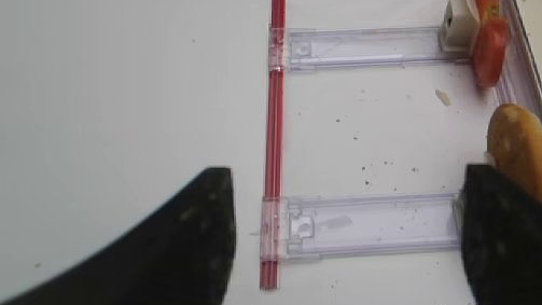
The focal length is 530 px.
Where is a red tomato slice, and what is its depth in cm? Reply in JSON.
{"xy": [494, 32], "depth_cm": 34.8}
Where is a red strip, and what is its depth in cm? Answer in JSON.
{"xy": [276, 79], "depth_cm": 39.4}
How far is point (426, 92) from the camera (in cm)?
38.8
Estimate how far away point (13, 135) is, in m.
0.370
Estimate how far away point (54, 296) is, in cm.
6.8
